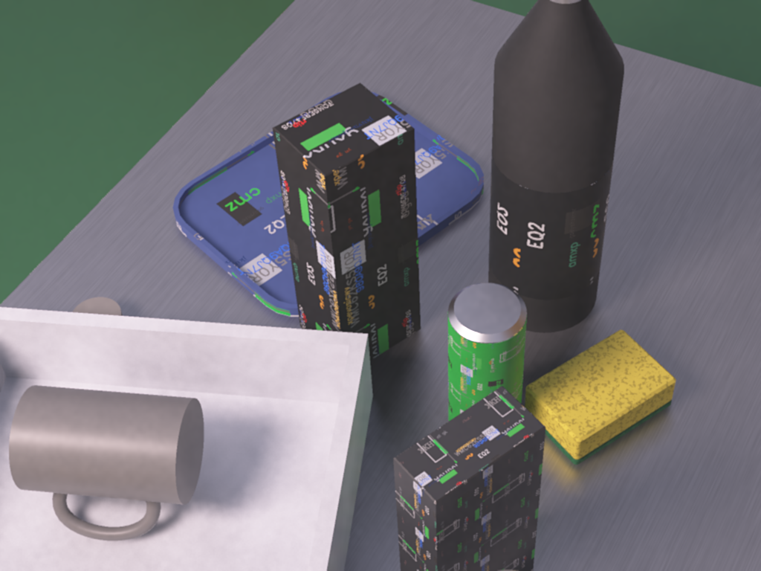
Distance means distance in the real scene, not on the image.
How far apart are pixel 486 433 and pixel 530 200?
225mm

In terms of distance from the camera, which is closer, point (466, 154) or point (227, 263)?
point (227, 263)

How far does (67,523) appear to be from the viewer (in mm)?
918

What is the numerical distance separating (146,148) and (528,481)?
58.39 inches

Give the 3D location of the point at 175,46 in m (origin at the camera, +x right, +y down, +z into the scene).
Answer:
(-0.366, -0.427, 2.335)

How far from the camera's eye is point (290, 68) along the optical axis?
4.149 feet

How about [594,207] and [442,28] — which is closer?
[594,207]

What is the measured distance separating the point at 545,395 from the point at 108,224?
1.379ft

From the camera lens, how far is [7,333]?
3.216 feet

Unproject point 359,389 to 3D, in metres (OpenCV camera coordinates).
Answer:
(-0.015, 0.073, 0.918)

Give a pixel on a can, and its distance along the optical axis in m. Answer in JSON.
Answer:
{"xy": [484, 344], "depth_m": 0.865}

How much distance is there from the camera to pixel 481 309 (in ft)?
2.878

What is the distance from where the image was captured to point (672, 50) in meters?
2.267

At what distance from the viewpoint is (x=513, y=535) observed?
83.6 cm

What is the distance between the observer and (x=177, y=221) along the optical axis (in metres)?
1.120

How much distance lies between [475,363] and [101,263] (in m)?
0.380

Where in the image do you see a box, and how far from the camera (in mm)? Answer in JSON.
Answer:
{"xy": [352, 217], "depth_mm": 898}

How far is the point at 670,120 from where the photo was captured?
119.1cm

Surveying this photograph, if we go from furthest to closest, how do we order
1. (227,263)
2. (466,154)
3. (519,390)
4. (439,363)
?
1. (466,154)
2. (227,263)
3. (439,363)
4. (519,390)
